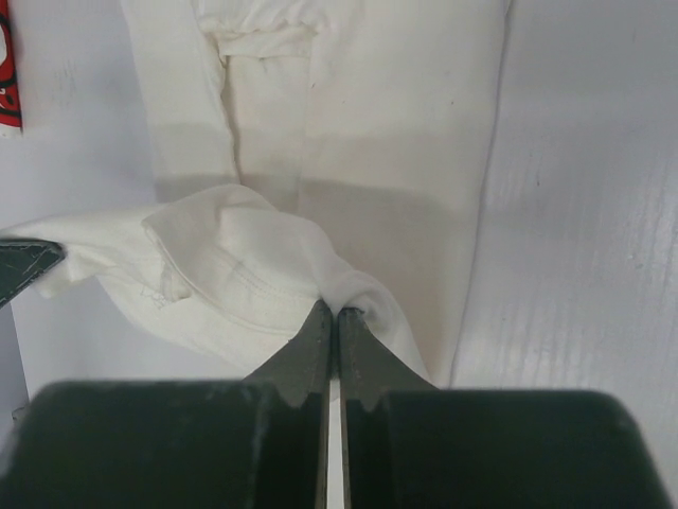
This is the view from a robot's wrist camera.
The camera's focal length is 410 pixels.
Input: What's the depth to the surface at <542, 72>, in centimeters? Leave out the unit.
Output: 17.6
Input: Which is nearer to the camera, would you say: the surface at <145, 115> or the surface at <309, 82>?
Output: surface at <309, 82>
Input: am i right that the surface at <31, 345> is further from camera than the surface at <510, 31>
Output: yes
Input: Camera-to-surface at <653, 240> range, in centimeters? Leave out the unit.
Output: 16.7
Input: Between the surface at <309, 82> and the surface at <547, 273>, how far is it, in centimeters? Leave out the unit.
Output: 15.8
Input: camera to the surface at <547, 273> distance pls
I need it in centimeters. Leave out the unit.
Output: 19.2
